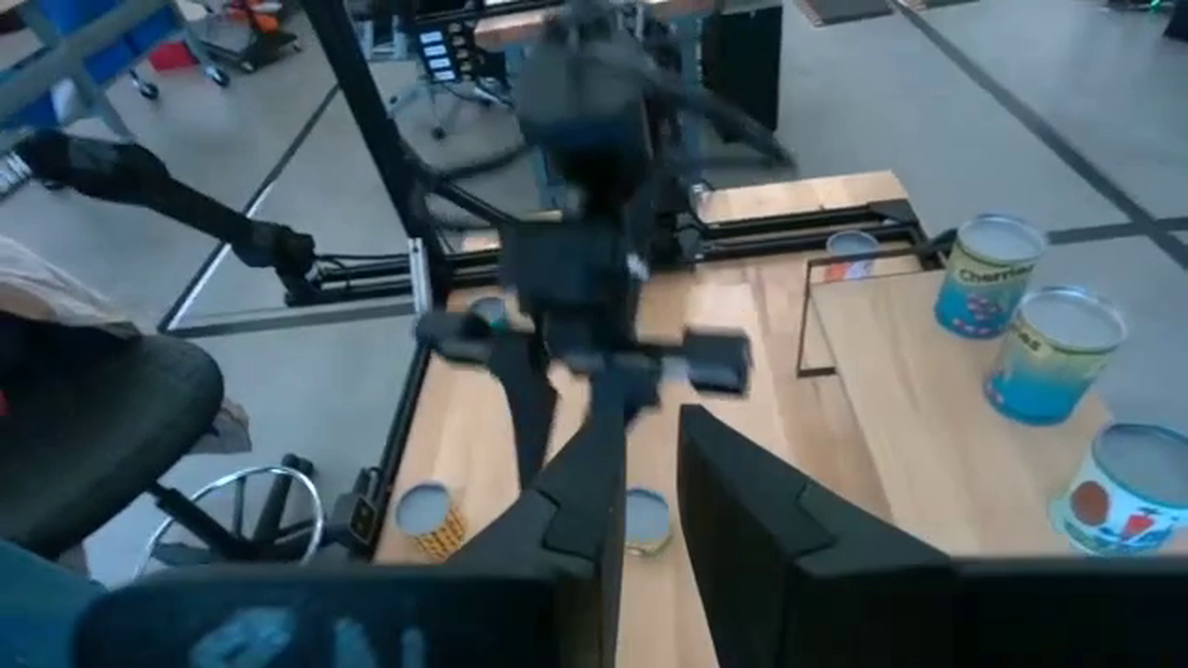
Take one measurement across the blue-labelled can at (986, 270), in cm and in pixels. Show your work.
Real size ≈ 11.3 cm
Endpoints: (958, 332), (1011, 218)
Size in the image = √((1011 - 958)² + (332 - 218)²) = 126 px
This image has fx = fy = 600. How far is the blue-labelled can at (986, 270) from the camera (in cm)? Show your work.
Distance from the camera = focal length · real size / size in the image = 600 · 11.3 / 126 = 53.8 cm
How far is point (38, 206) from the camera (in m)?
3.537
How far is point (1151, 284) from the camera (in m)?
1.898
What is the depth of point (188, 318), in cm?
248.6
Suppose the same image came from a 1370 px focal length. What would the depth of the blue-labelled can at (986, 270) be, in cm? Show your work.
Distance from the camera = focal length · real size / size in the image = 1370 · 11.3 / 126 = 122.9 cm
